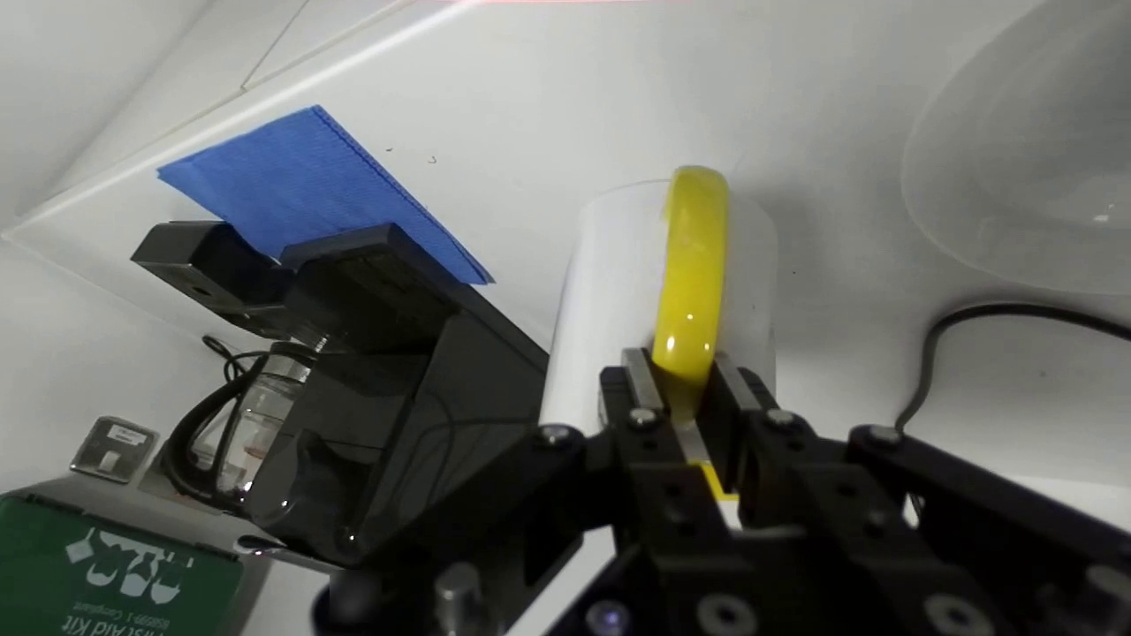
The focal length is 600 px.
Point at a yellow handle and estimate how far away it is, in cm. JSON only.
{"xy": [696, 208], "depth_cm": 16.3}
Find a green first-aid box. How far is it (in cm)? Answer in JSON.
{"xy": [100, 579], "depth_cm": 82.5}
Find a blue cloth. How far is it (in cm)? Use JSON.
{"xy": [292, 182], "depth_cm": 47.2}
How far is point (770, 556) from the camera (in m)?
0.09
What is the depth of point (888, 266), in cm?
35.6
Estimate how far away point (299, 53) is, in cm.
43.5
